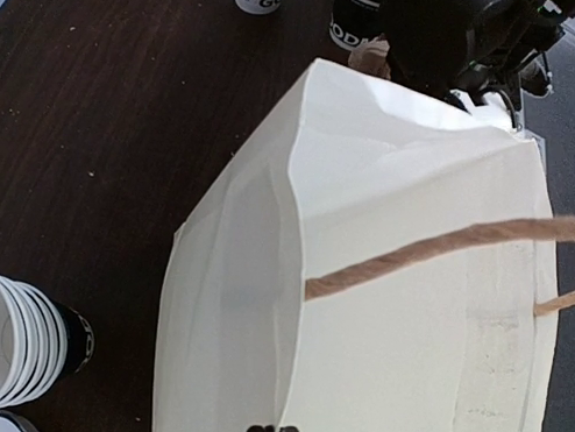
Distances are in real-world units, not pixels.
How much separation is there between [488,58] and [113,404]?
424mm

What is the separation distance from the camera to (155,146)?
1.294 feet

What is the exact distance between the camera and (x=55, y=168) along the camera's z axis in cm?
37.1

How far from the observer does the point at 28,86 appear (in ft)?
1.293

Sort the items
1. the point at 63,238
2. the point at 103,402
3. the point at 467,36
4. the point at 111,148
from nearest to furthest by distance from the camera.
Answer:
the point at 467,36, the point at 103,402, the point at 63,238, the point at 111,148

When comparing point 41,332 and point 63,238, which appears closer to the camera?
point 41,332

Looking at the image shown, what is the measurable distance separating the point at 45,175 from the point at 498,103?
443mm

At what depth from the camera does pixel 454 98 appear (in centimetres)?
27.2

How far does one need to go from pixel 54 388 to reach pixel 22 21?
1.591 feet

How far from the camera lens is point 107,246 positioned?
14.07 inches

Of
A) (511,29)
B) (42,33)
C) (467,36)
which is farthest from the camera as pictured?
(42,33)

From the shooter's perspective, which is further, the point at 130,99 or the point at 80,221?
the point at 130,99

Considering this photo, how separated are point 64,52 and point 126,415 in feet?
1.412

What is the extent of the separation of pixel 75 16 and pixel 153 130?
0.232m

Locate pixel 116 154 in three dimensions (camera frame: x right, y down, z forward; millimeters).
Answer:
(-180, -67, 386)

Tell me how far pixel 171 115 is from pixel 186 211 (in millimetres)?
112

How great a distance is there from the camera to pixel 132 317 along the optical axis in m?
0.342

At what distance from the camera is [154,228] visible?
370 mm

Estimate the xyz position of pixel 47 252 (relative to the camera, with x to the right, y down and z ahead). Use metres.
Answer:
(-0.244, 0.034, 0.345)

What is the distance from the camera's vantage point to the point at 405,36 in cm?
20.2

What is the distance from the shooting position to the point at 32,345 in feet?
0.621

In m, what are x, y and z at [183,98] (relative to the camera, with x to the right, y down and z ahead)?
(-0.115, -0.133, 0.416)

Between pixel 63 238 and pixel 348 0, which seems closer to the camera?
pixel 63 238
